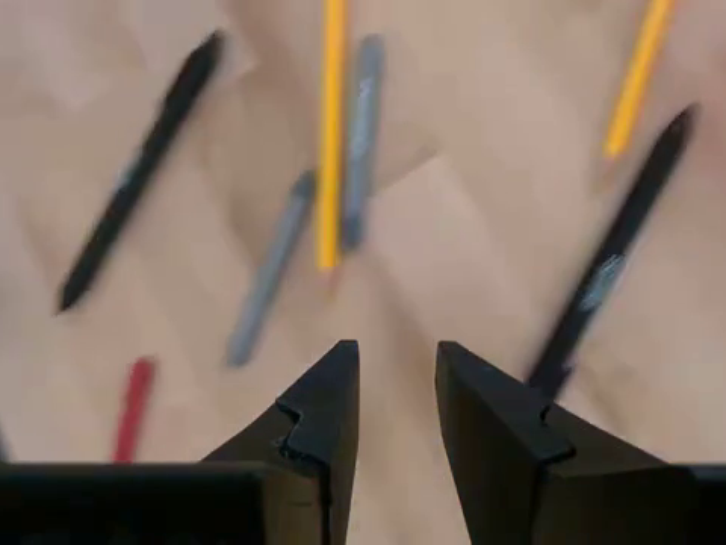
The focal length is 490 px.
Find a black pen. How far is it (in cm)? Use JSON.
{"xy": [197, 70], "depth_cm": 21.6}
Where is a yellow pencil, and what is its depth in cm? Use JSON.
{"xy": [651, 50], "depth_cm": 18.2}
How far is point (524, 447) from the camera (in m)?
0.065
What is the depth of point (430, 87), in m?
0.201
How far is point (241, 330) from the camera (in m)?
0.207
